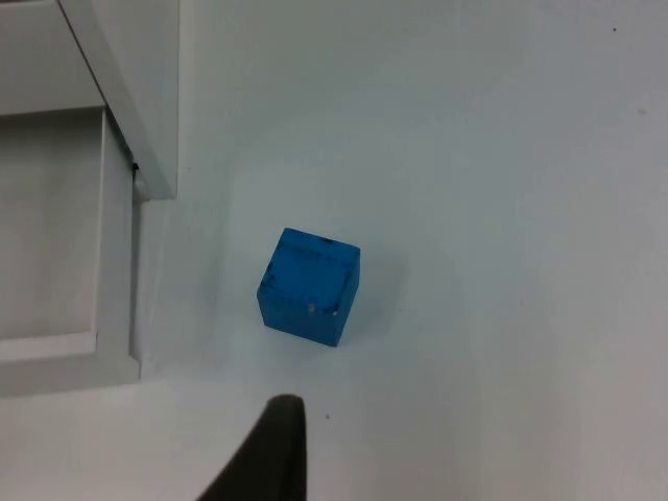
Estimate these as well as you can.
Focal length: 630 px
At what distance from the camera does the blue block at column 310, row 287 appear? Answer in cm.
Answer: 37.3cm
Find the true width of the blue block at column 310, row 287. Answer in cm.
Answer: 5.9cm
